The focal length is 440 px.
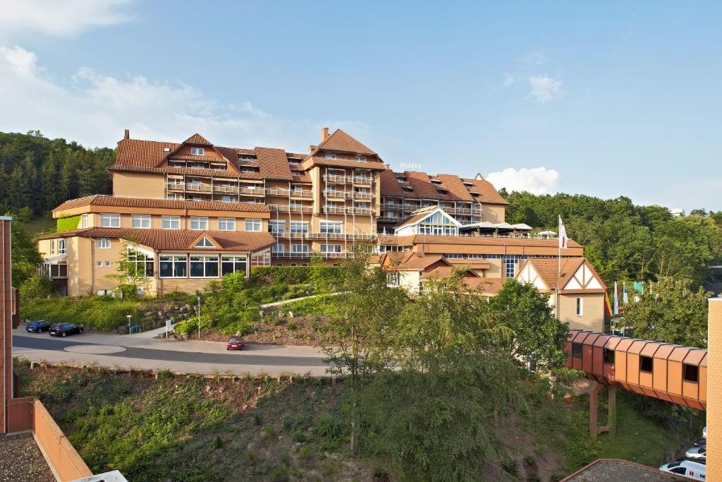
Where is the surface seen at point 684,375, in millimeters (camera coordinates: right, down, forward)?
(13891, 5756, 18969)

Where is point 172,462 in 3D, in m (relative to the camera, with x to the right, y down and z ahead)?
(-6.86, 8.05, 16.05)

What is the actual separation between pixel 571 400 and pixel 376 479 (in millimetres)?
13069

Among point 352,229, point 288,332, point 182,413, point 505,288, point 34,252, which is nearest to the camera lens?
point 182,413

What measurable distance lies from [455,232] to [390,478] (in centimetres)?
3949

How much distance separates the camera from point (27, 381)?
21.0 m

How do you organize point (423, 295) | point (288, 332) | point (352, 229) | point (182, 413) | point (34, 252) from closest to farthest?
point (423, 295)
point (182, 413)
point (288, 332)
point (34, 252)
point (352, 229)

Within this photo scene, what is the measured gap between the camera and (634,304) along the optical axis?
26984 mm

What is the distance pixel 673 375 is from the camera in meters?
19.3

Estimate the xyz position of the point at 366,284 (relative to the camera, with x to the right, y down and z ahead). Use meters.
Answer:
(0.22, 1.56, 16.06)

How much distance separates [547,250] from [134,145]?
48.6 m

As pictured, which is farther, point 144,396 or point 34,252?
point 34,252

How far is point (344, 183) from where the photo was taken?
53406 mm

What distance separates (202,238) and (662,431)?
113 ft

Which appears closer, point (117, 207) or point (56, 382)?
point (56, 382)

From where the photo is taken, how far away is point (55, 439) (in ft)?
45.4

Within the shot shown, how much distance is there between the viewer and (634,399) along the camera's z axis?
25781 millimetres

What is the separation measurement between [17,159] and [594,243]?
94.0 m

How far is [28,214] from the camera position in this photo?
64938 mm

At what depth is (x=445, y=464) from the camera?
43.0 ft

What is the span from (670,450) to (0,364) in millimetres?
31520

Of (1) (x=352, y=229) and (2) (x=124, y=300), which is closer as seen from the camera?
(2) (x=124, y=300)

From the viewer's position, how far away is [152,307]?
3272cm
